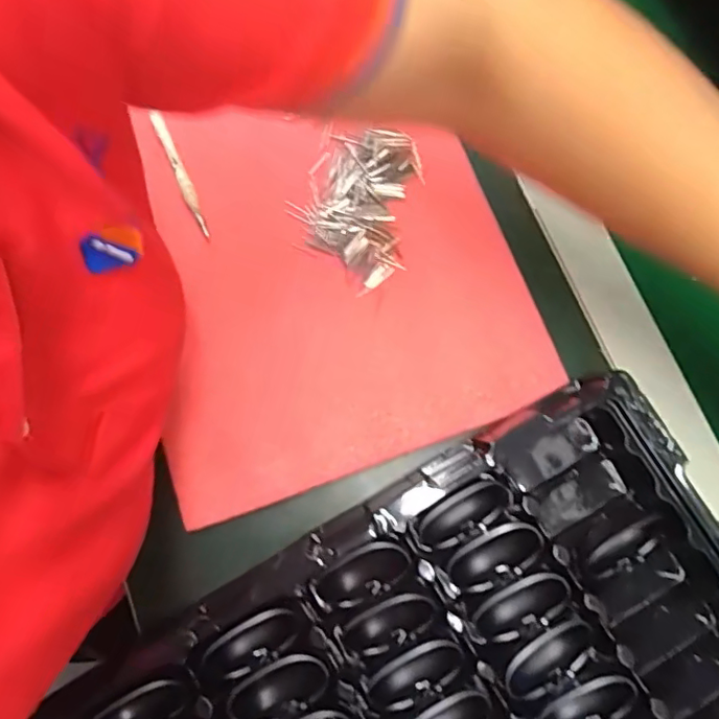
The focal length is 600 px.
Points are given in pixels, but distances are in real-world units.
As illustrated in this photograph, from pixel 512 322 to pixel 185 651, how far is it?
28.5cm

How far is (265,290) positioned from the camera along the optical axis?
16.66 inches

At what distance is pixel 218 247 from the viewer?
426 mm

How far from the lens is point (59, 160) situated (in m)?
0.20

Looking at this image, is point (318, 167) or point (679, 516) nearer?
point (679, 516)

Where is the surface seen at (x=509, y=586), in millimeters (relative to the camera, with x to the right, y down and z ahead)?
(86, 130, 344)

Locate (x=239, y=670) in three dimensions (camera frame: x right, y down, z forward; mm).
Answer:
(-70, 182, 351)

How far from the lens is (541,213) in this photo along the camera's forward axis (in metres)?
0.43

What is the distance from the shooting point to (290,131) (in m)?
0.44

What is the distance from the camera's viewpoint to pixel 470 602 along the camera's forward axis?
1.160 feet

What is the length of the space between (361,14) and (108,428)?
0.681 feet

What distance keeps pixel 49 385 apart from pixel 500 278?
28.8cm

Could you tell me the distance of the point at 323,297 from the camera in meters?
0.42

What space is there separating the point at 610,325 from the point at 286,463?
9.41 inches

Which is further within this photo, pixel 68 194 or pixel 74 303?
pixel 74 303

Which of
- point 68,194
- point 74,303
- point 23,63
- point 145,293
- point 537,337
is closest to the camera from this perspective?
point 23,63

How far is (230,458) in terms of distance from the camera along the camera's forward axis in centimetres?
39.5

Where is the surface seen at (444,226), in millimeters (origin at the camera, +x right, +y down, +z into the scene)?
(60, -94, 425)

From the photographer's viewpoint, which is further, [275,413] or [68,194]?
[275,413]

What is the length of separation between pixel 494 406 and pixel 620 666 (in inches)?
6.38

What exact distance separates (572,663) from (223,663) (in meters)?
0.20

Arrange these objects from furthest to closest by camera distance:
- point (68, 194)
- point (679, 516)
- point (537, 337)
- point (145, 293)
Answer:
point (537, 337) > point (679, 516) > point (145, 293) > point (68, 194)

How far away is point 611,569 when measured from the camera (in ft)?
1.19
